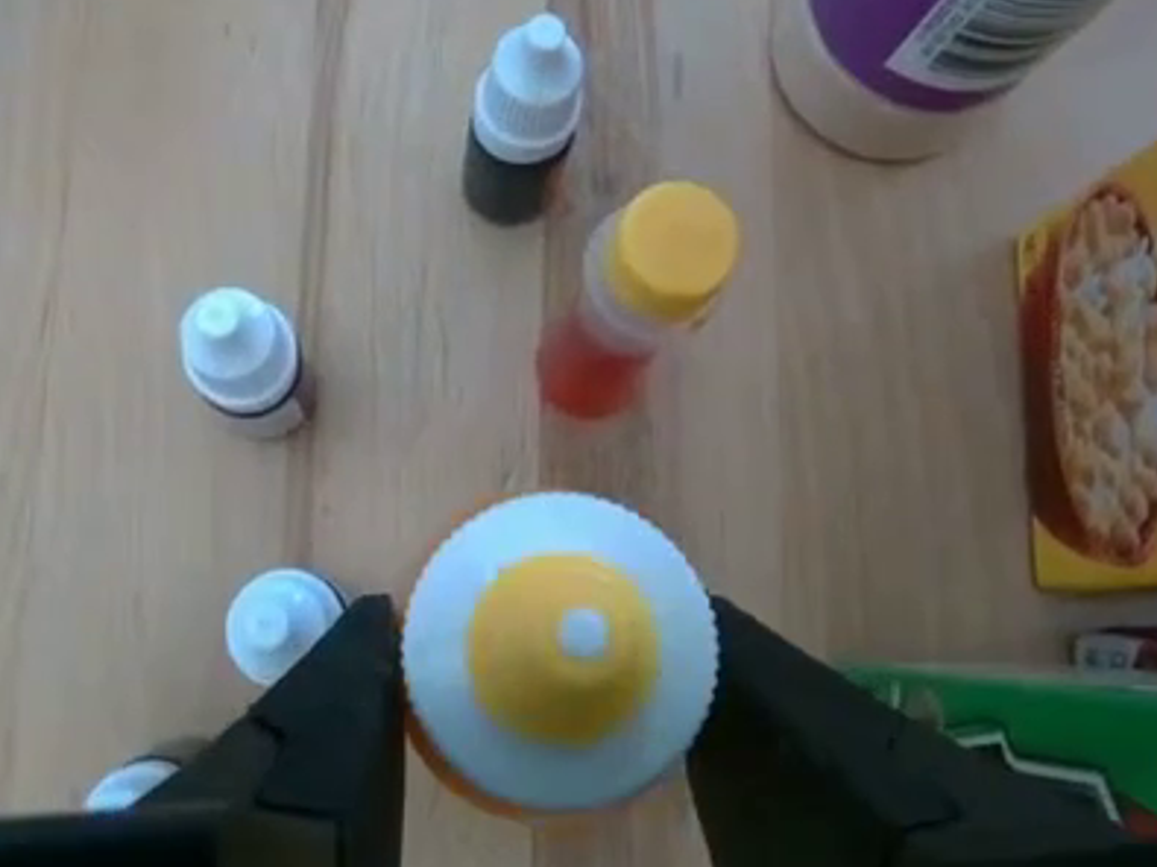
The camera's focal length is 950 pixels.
> how long the cap at <525, 115> in real life
[m]
Approx. 0.024 metres
> What would you say the width of the cap at <525, 115> is in m?
Approx. 0.017 metres
> Need the farther of the small orange bottle at <663, 247> and the cap at <525, 115> from the camera.
The cap
